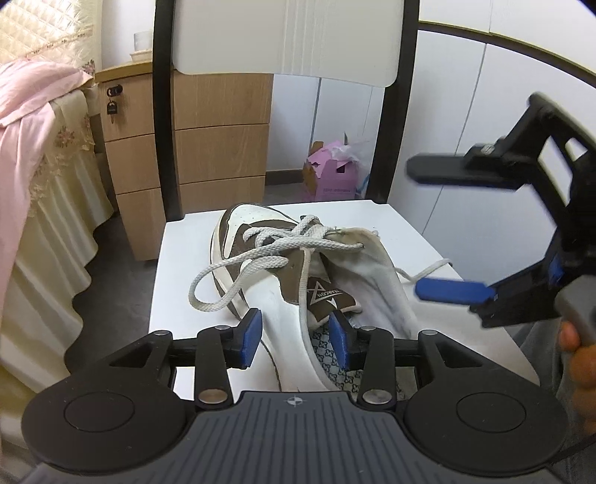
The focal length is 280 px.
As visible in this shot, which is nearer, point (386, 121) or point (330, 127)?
point (386, 121)

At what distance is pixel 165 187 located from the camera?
32.1cm

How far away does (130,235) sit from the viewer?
0.687 meters

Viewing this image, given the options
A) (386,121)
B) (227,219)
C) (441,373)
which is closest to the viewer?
(441,373)

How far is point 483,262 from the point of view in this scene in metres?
0.484

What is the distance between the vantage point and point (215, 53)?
25.2cm

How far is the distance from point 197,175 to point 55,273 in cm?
41.6

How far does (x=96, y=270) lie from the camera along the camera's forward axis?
0.750 metres

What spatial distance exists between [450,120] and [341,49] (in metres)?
0.346

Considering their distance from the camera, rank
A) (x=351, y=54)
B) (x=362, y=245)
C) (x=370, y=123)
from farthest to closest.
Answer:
1. (x=370, y=123)
2. (x=351, y=54)
3. (x=362, y=245)

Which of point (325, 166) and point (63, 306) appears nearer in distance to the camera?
point (63, 306)

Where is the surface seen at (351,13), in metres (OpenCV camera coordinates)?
(0.073, -0.302, 0.255)

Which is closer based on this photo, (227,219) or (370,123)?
(227,219)

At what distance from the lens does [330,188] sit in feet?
2.772

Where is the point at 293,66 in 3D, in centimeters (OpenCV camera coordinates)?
(-0.1, -22.2, 28.7)

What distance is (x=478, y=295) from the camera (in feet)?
0.487

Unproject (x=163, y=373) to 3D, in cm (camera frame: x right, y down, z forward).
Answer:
(-4.0, 3.8, 7.2)

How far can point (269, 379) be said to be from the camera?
0.647 feet

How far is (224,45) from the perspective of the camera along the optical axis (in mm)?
249

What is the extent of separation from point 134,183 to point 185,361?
0.653 m

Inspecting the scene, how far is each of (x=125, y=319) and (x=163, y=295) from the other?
1.762ft

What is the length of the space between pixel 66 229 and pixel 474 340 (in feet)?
2.498

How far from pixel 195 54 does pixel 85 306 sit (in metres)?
0.751
